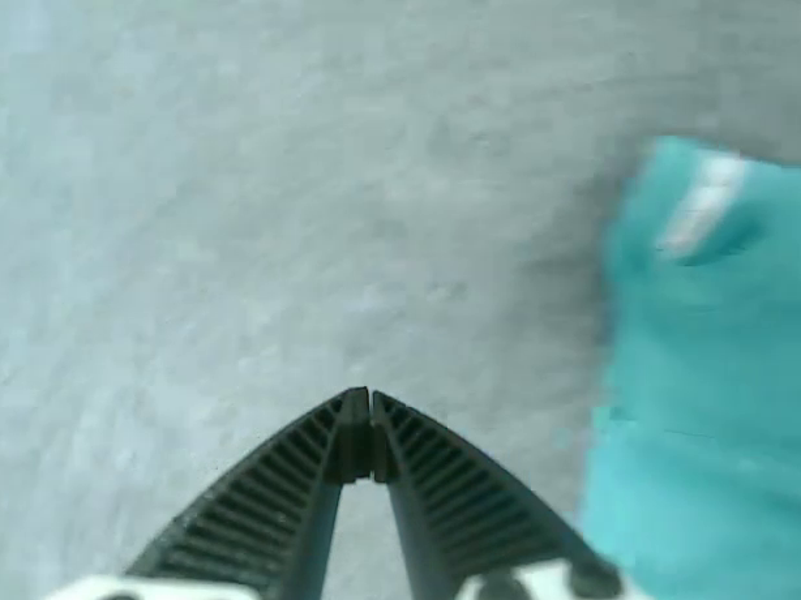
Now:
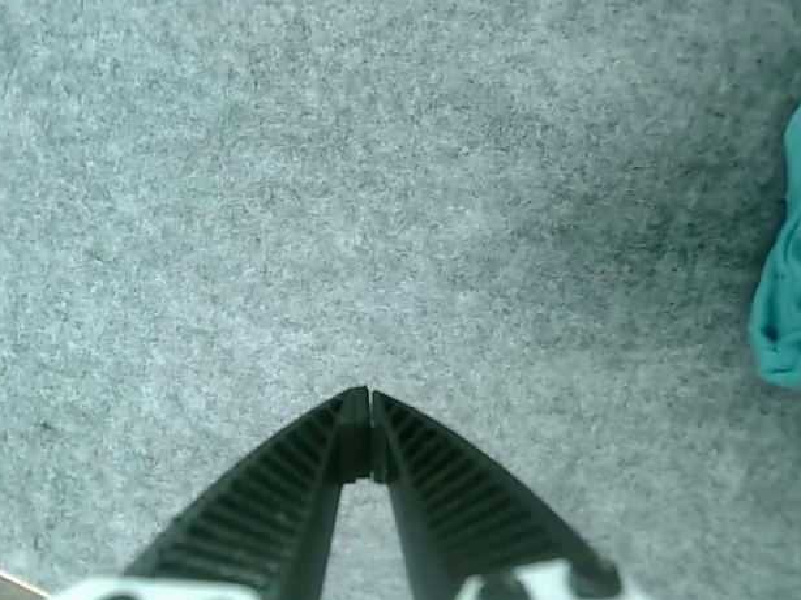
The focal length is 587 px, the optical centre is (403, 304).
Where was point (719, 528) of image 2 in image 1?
hidden
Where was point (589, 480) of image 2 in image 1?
hidden
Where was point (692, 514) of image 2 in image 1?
hidden
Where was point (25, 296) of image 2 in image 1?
out of view
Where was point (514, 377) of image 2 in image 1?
hidden
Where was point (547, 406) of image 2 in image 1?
hidden
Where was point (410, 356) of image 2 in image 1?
hidden
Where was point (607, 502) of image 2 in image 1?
hidden
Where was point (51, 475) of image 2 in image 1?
out of view
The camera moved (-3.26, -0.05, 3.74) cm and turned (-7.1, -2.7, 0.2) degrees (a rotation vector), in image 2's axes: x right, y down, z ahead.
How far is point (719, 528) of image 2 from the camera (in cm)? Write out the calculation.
Match in image 1: hidden, so can't triangulate
Estimated depth ≈ 21.2 cm
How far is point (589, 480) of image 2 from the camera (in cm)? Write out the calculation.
Match in image 1: hidden, so can't triangulate
Estimated depth ≈ 22.2 cm
